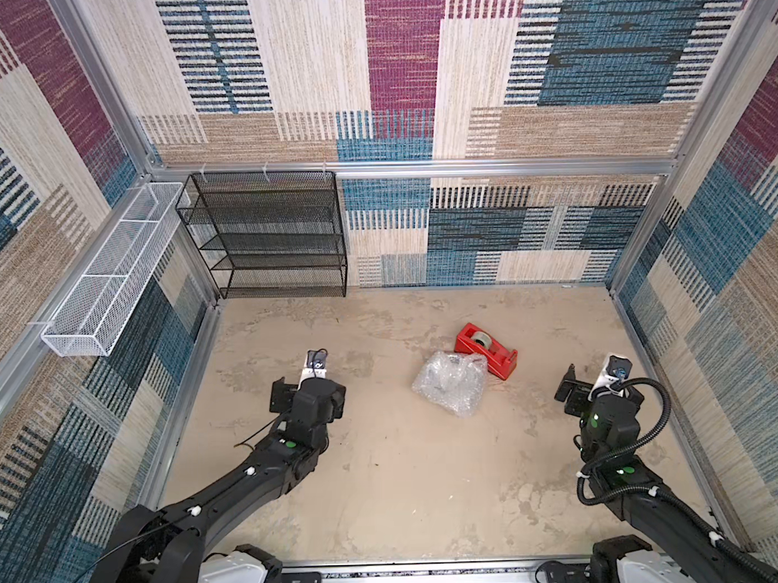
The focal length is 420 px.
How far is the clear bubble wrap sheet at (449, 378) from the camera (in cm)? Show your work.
Opposite edges: (418, 367), (480, 389)
True size: about 15.2 cm
Apparent size = sqrt((480 - 418)^2 + (389 - 367)^2) = 66 px
Distance from the camera = focal length * true size / apparent size = 420 * 15.2 / 66 = 96.7 cm
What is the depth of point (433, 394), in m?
0.925
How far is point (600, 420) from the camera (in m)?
0.638
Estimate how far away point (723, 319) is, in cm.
85.9
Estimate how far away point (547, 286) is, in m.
1.260
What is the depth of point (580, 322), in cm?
114.5
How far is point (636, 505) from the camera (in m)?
0.583
